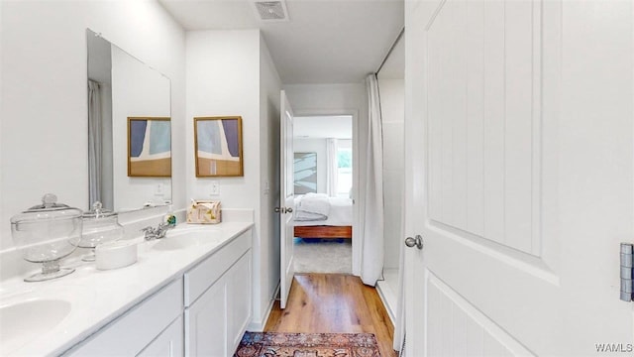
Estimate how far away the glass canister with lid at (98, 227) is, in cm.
123.6
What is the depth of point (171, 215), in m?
1.678
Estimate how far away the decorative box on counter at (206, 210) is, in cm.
194.2
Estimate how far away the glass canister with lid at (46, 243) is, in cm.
96.2
